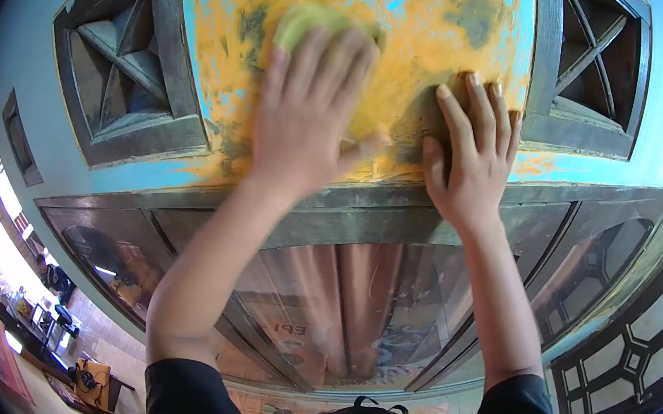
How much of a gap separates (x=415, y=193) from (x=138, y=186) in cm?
40.7

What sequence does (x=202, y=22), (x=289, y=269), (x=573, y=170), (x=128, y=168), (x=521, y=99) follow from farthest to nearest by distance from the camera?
(x=289, y=269)
(x=128, y=168)
(x=573, y=170)
(x=521, y=99)
(x=202, y=22)

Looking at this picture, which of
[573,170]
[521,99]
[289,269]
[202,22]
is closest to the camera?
[202,22]

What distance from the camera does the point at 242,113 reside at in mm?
240

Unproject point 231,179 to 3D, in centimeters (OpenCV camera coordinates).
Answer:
(-12.2, -3.3, 29.4)

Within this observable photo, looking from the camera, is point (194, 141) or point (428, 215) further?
point (428, 215)

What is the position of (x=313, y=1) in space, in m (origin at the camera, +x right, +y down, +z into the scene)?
(-0.018, -0.175, 0.165)

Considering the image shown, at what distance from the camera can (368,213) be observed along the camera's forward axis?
0.330 metres

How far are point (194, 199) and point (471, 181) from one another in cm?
34.9

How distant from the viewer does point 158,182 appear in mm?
308

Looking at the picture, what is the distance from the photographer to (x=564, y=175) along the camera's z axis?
0.810 ft

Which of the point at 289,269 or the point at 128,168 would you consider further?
the point at 289,269

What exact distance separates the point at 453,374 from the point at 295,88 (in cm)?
142.6

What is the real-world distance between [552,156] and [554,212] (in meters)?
0.133

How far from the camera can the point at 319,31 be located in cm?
18.1

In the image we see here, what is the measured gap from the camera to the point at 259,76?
21.0cm

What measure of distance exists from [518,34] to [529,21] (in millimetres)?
23

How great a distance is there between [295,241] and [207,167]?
166mm

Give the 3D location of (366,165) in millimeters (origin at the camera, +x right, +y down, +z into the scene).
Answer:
(38, -45, 273)

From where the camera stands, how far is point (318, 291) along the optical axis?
31.79 inches

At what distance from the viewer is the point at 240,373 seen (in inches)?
67.85

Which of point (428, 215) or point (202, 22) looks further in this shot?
point (428, 215)

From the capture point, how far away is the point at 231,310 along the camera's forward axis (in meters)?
0.550
